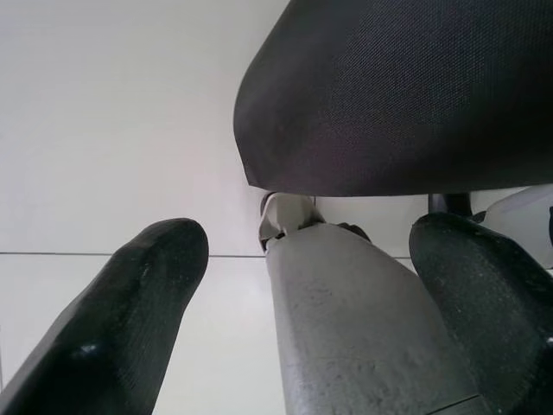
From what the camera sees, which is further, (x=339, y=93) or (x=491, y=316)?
(x=339, y=93)

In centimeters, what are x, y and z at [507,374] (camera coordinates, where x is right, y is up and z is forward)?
(4.2, -3.1, 6.5)

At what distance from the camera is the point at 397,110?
0.374 feet

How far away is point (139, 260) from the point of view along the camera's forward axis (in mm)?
70

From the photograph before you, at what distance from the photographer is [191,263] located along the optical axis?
95 mm

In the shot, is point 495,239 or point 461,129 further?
point 461,129

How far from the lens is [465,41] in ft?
0.306

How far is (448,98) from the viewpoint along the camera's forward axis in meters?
0.102

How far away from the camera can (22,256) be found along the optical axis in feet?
2.027

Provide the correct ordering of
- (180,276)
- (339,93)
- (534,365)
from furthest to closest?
(339,93)
(180,276)
(534,365)

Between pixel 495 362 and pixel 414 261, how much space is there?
4.2 cm

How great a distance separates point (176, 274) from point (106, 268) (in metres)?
0.017

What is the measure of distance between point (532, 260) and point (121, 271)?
80mm

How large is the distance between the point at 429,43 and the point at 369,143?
0.122 feet

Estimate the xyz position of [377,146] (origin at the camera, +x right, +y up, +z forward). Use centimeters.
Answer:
(3.4, 2.2, 12.4)

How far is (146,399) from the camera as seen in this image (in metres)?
0.069

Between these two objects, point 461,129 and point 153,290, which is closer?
point 153,290

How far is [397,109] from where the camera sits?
11.4 cm

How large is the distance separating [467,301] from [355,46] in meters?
0.086

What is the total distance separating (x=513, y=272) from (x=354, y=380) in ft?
0.209

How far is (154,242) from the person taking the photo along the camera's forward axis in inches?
3.07

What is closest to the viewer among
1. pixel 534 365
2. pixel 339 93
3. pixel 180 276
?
pixel 534 365

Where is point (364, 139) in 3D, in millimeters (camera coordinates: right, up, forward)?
(30, 25, 128)
